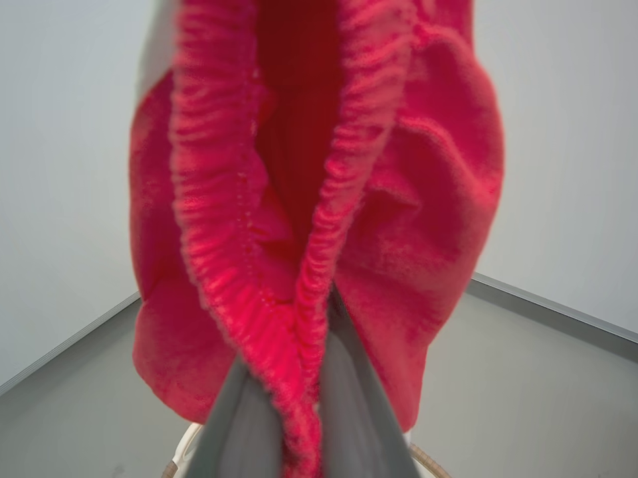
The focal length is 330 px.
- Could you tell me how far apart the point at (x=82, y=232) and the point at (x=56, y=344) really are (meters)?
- 0.209 meters
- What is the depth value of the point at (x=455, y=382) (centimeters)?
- 57.9 centimeters
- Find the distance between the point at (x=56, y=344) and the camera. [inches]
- 20.5 inches
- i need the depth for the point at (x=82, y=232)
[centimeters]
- 49.4 centimeters
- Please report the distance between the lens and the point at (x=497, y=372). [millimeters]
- 596 millimeters
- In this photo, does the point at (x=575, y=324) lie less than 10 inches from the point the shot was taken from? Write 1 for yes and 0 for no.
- 0
